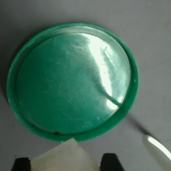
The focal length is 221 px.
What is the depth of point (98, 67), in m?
0.15
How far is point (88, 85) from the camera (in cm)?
15.6
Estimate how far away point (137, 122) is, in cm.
17.4
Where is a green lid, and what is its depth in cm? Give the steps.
Pixel: (72, 80)
Opposite edges: (7, 82), (138, 82)
Apparent size = 138 − 7 = 131 px
Actual size ≈ 9.1 cm
Distance = focal length × actual size ÷ apparent size = 221 × 9.1 ÷ 131 = 15.4 cm
